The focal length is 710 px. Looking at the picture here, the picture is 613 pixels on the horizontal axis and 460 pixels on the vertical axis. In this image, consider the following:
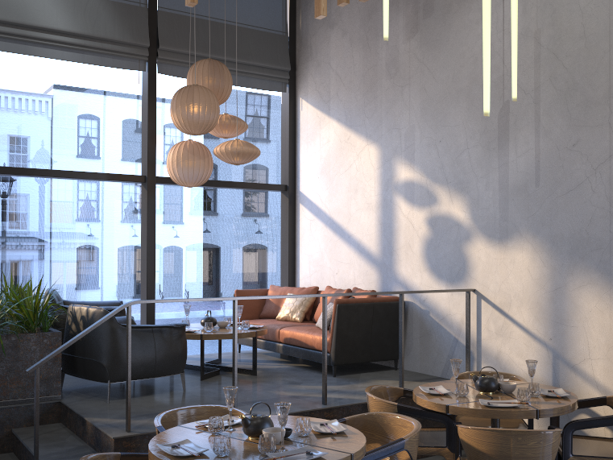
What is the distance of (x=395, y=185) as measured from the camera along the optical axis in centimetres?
734

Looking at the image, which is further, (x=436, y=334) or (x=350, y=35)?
(x=350, y=35)

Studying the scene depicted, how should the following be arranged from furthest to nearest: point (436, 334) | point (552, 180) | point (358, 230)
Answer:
1. point (358, 230)
2. point (436, 334)
3. point (552, 180)

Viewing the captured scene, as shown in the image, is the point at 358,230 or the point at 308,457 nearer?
the point at 308,457

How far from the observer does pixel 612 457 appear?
173 inches

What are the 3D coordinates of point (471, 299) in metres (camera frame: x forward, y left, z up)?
(6.36, -1.49, -0.62)

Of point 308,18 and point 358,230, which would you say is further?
point 308,18

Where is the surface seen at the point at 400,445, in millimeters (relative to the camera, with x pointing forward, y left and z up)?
(3746, -500, -1144)

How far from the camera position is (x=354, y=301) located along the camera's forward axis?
6766mm

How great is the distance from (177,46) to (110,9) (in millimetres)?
798

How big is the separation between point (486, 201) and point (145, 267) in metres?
3.88

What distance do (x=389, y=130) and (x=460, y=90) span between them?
3.52ft

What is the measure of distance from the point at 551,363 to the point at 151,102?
200 inches

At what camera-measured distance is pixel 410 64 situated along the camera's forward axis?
718cm

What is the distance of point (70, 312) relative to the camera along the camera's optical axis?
5993 millimetres

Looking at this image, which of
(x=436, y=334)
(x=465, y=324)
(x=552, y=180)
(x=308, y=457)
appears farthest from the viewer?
(x=436, y=334)

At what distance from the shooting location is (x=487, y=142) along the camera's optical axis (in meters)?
6.25

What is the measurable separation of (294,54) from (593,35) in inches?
176

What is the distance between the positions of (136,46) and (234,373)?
14.6 ft

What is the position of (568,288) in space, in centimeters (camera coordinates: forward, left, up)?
(547, -204, -46)

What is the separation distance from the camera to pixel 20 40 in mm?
7422

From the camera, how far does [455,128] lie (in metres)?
6.60

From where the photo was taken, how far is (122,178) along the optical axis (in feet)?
26.1
